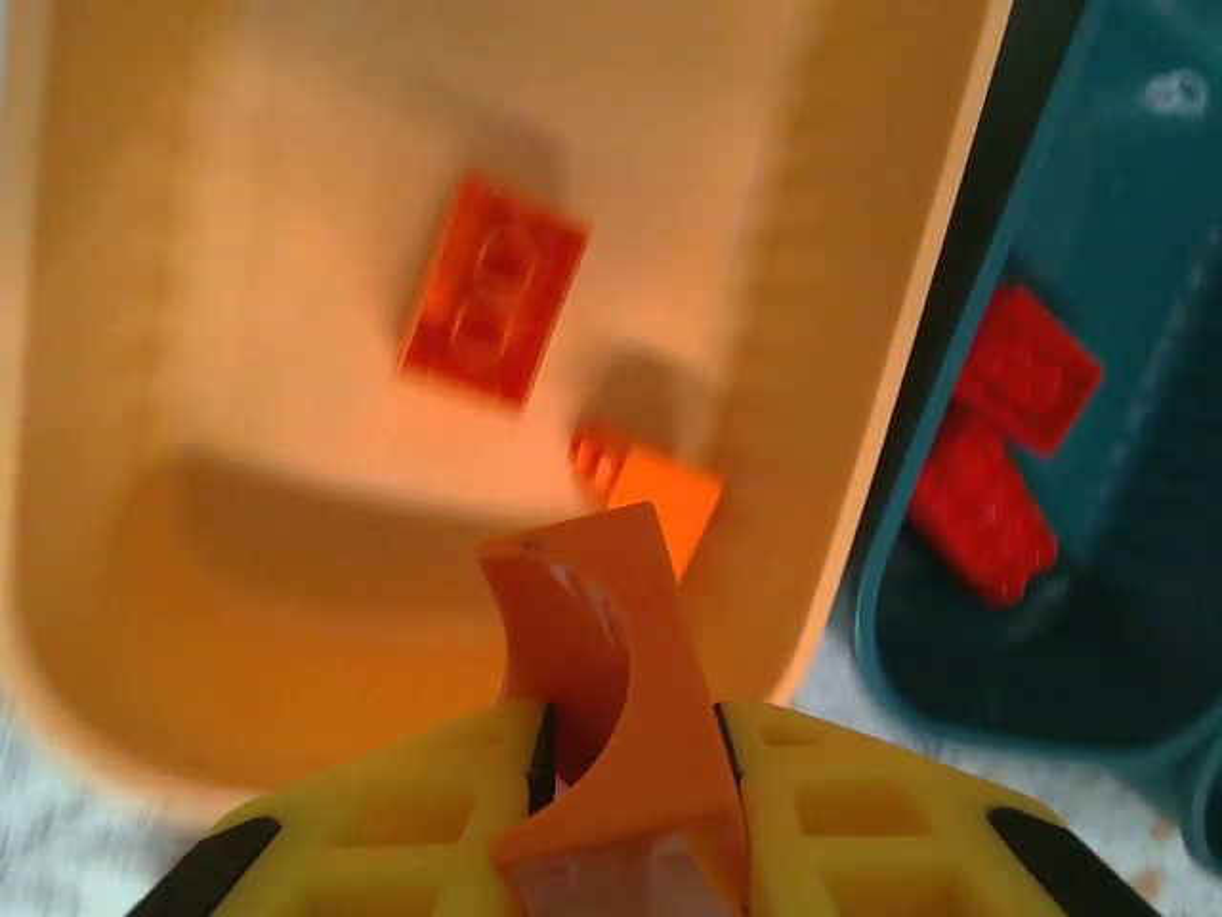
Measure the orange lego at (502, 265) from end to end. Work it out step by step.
True size: about 4.4 cm
Endpoints: (460, 381), (527, 200)
Size in the image = sqrt((527 - 460)^2 + (381 - 200)^2) = 193 px
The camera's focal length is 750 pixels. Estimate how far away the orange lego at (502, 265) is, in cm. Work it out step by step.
Depth = focal length * true size / size in the image = 750 * 4.4 / 193 = 17.1 cm
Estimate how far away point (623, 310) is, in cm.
20.3
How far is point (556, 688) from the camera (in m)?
0.09
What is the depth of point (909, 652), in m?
0.23
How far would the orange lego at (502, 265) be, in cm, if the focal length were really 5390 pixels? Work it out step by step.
Depth = focal length * true size / size in the image = 5390 * 4.4 / 193 = 122.9 cm
